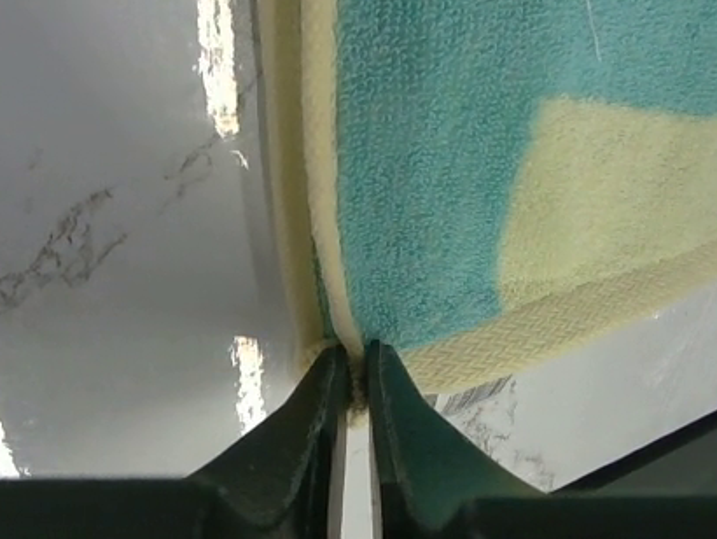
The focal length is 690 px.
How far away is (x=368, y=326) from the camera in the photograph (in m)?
0.148

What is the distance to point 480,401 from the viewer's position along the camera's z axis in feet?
0.657

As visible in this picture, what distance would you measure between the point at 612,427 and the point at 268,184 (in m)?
0.188

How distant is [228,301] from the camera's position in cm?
13.5

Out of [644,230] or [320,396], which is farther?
[644,230]

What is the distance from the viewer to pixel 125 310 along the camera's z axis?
0.125 metres

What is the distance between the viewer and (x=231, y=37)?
0.350 ft

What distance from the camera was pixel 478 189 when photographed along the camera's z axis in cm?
14.0

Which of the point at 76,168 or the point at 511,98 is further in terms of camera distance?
the point at 511,98

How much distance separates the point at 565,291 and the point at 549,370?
0.041 m

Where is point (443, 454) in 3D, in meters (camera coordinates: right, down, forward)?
(0.011, 0.024, 0.089)

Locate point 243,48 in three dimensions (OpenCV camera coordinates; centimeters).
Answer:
(-1.8, -3.5, 10.9)

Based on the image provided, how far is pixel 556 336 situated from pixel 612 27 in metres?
0.085

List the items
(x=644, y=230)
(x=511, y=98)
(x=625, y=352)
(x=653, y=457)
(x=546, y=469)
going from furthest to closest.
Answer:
(x=653, y=457), (x=546, y=469), (x=625, y=352), (x=644, y=230), (x=511, y=98)

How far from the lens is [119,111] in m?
0.105

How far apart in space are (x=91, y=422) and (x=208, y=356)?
0.026m

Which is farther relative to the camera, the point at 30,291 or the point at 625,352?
the point at 625,352

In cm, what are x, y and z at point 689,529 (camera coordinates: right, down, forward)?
(1.6, 1.2, 3.2)

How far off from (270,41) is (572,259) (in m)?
0.097

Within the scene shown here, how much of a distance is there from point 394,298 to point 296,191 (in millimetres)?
35

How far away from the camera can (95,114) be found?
0.338 feet

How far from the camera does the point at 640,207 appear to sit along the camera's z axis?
0.171m

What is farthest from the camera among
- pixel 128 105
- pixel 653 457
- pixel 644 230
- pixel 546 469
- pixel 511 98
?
pixel 653 457
